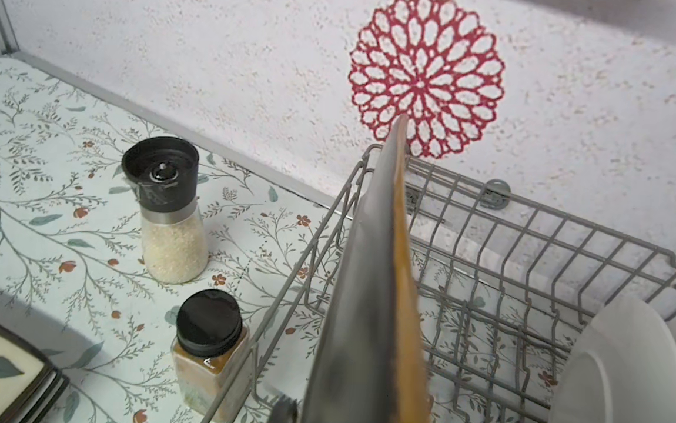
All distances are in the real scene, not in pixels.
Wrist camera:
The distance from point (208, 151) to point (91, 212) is 0.17 metres.
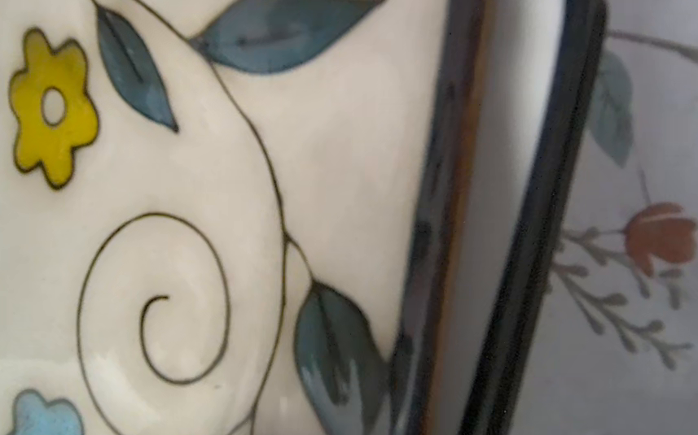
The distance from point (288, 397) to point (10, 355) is 0.08 metres.
